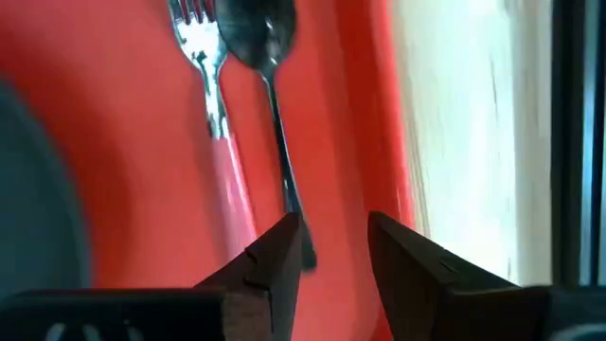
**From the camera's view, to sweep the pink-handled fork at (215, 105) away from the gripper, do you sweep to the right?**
no

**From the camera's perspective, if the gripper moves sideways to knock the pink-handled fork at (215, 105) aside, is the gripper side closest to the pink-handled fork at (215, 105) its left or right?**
left

